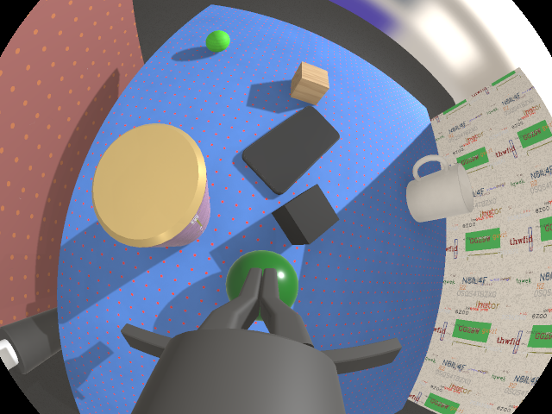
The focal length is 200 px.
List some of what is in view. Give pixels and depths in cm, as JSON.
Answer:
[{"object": "mug", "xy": [439, 191], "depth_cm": 23.6}, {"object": "ball", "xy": [263, 261], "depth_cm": 15.2}, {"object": "can", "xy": [152, 188], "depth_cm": 8.7}, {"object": "cube", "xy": [305, 216], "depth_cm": 18.4}, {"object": "phone", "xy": [291, 149], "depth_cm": 23.5}]

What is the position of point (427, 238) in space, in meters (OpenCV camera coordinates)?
(0.307, 0.064, 0.310)

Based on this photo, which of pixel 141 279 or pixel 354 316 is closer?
pixel 141 279

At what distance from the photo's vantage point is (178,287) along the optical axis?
17.4cm

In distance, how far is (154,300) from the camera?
0.163 m

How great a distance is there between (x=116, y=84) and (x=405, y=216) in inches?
32.68

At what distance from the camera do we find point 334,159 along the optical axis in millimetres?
264

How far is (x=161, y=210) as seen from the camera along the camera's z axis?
0.087m

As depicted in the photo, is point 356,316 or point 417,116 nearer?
point 356,316

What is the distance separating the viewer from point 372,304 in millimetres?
241

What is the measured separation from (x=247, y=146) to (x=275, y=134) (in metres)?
0.039

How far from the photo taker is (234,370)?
0.028m

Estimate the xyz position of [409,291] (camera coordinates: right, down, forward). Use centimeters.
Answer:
(23.8, 15.0, 27.1)

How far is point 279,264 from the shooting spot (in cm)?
15.5

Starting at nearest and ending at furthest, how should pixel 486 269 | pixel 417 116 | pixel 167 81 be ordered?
pixel 167 81 → pixel 486 269 → pixel 417 116

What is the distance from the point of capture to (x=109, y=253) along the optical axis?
0.155 meters

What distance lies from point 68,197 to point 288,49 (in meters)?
0.658

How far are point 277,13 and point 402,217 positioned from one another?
2532 millimetres
